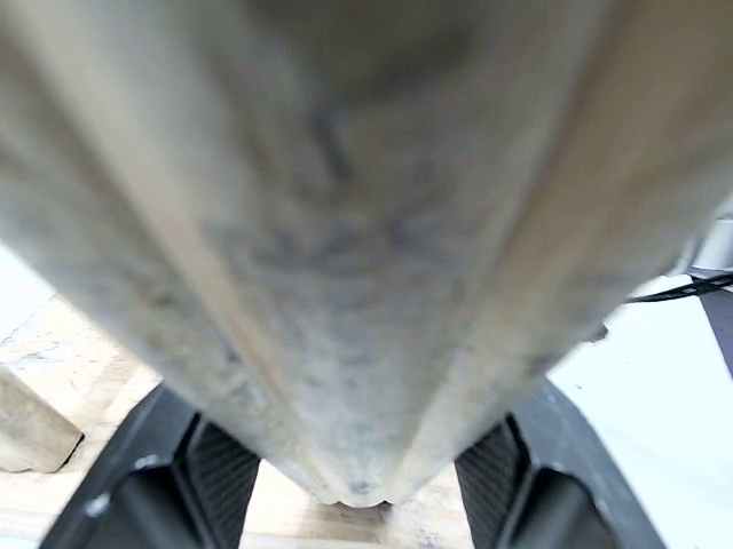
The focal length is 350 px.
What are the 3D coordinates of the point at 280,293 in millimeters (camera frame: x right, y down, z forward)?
(-11, 0, 43)

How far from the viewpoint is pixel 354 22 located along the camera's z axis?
0.03 m

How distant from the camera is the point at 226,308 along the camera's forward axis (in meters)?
0.05

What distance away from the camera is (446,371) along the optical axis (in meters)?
0.05

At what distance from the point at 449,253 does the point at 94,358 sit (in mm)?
227

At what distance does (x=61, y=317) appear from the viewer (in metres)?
0.21

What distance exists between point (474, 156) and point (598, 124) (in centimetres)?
1.2

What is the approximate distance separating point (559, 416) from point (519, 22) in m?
0.06

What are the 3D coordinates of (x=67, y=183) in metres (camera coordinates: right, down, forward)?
(-0.031, -0.011, 0.035)

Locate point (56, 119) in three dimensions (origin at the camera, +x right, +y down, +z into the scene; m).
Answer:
(-0.029, -0.016, 0.032)

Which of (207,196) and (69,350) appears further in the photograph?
(69,350)

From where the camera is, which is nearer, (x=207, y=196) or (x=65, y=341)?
(x=207, y=196)

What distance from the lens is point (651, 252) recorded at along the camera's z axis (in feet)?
0.13

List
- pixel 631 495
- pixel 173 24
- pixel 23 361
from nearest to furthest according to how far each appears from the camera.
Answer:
1. pixel 173 24
2. pixel 631 495
3. pixel 23 361

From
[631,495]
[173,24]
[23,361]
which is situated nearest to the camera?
[173,24]

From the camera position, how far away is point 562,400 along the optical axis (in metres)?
0.06

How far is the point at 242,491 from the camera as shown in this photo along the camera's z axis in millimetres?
70

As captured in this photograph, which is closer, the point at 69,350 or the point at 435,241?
the point at 435,241

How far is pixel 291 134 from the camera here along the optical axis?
33 millimetres

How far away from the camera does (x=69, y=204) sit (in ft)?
0.12
